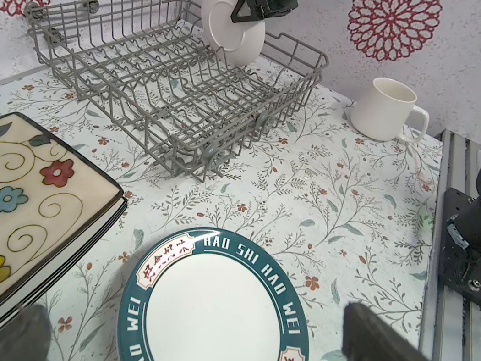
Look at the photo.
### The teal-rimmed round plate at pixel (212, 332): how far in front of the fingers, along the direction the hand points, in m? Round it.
0.14

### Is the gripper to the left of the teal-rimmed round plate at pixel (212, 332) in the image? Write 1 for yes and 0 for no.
1

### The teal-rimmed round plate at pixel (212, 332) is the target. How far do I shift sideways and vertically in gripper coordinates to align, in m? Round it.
0.02 to the right and 0.21 down

